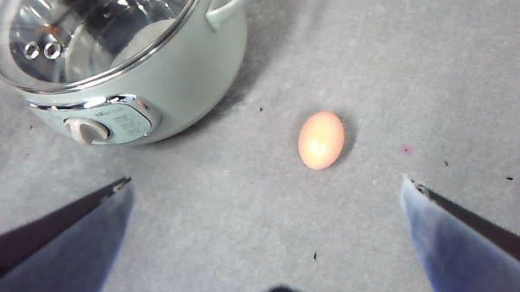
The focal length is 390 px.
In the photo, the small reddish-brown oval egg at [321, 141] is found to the right of the gripper.
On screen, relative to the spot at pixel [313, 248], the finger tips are higher.
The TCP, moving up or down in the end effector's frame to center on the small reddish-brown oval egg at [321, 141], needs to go 8.4 cm down.
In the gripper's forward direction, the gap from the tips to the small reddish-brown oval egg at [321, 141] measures 21.4 cm.
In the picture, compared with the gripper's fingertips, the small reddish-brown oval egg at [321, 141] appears higher.
